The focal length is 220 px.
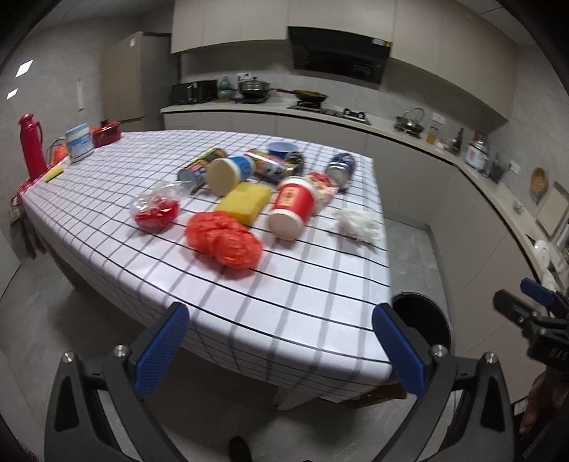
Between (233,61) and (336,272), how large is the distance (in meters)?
2.605

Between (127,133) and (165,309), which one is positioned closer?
(165,309)

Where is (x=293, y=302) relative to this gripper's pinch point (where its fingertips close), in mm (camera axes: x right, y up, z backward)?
(18, -35, -113)

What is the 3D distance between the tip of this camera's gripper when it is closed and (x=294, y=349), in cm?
10.5

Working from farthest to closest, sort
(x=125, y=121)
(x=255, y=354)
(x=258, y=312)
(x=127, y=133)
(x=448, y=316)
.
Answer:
(x=125, y=121), (x=448, y=316), (x=127, y=133), (x=258, y=312), (x=255, y=354)

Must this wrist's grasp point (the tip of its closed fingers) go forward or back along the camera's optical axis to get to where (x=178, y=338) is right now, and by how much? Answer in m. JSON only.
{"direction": "back", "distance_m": 0.037}

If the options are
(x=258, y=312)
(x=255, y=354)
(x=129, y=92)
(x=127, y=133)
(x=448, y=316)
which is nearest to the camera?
(x=255, y=354)

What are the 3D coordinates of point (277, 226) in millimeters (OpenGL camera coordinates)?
(0, 22, -303)

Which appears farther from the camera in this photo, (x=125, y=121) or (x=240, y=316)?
(x=125, y=121)

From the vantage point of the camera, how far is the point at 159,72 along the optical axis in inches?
63.46

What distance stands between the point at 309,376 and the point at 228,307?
12.4 centimetres

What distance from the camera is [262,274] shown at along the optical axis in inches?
10.70

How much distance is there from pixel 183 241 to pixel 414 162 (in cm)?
188.0

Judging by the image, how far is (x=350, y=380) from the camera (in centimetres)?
19.2

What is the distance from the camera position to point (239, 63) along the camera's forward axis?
1777 millimetres

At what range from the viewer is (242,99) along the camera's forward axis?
71.15 inches

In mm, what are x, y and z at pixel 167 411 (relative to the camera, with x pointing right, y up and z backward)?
(-521, -801, -693)

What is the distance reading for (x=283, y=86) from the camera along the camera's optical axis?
1.877 meters

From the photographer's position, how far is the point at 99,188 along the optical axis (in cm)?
41.9

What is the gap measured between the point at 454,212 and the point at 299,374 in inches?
73.40

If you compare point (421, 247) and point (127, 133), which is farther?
point (421, 247)

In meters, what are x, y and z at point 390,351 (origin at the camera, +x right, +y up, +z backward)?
(0.053, -0.051, -0.082)

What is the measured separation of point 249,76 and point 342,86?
1.011m

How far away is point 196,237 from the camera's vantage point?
0.260 meters

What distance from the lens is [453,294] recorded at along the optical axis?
3.810 ft

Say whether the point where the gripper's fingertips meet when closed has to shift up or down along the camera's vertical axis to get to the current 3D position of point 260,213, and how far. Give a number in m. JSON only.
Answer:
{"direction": "up", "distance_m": 0.084}

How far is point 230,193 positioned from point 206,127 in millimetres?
1933
